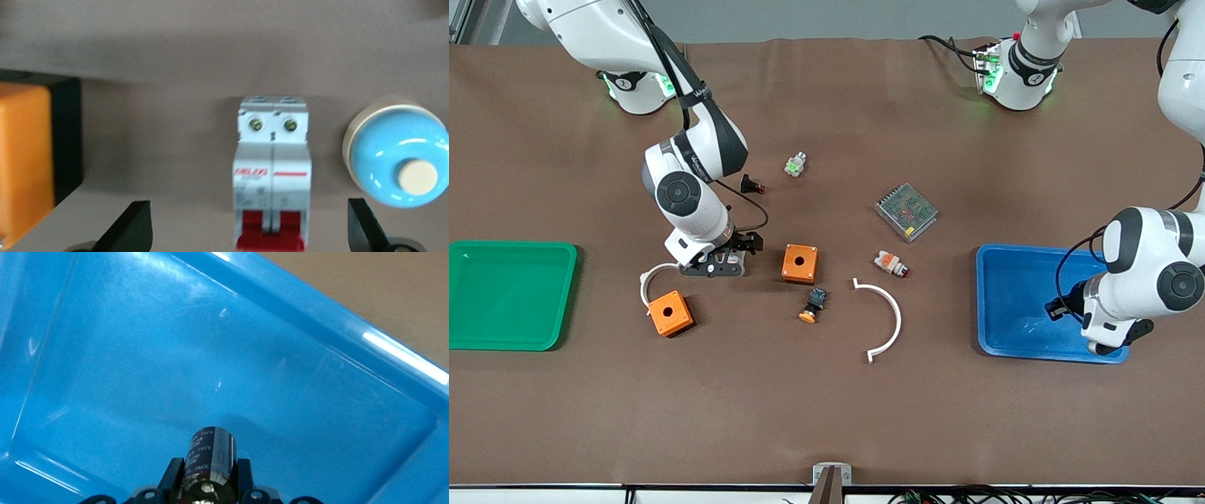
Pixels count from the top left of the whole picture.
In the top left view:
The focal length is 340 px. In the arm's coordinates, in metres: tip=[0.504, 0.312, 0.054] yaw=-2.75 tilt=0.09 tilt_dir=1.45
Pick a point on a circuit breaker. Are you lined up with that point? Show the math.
Circuit breaker: at (271, 173)
Spot straight below the gripper: (249, 205)
Error right in the picture ≈ 0.012 m
Error up in the picture ≈ 0.020 m
Picture right, in the arm's axes = (cos(yaw), sin(yaw)) = (cos(-2.75), sin(-2.75)) = (-0.924, -0.382)
Picture up, in the arm's axes = (-sin(yaw), cos(yaw)) = (0.382, -0.924)
Move = error right × picture right + error up × picture up = 0.012 × (-0.924, -0.382) + 0.020 × (0.382, -0.924) = (-0.003, -0.023) m
Target = tip + move = (0.504, 0.312) + (-0.003, -0.023) = (0.501, 0.289) m
Distance to move = √((-0.003)² + (-0.023)²) = 0.023 m
Lined up (within 0.02 m)? 0.023 ≥ 0.02, so no
